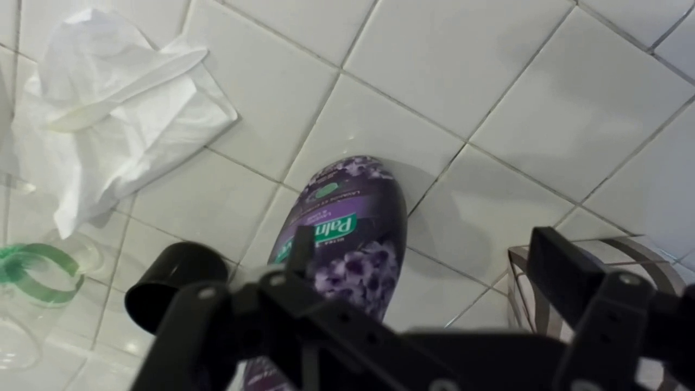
which one closer to camera, the spot at (305,77) or the spot at (241,172)? Answer in a sentence.
I'd say the spot at (305,77).
what is distance of the spot at (239,161) to the camera
Answer in a sentence.
It's about 34.0 cm away.
Between the spot at (206,213) and the spot at (550,247), what's closest to the camera? Answer in a sentence.
The spot at (550,247) is closest.
From the camera, how far is the spot at (284,27)? Answer in a sentence.
It's roughly 27.9 cm from the lens.
What's the z-distance of the spot at (65,373) from the camera? Answer in a sentence.
Its depth is about 49.0 cm.
How far does the spot at (239,161) sit from the spot at (550,247)? Answer in a sentence.
My estimate is 26.2 cm.
